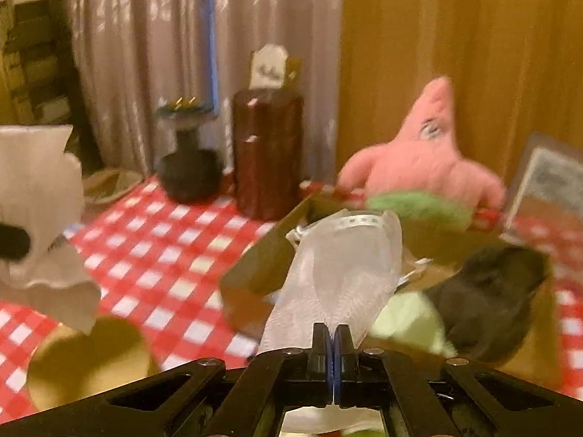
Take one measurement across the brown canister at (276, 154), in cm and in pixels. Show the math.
True size ≈ 10.4 cm
Opposite edges: (233, 154), (301, 154)
Size in pixels = 301 - 233 = 68 px
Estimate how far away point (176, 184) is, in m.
0.621
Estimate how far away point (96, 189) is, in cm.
182.7
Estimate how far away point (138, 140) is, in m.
1.823
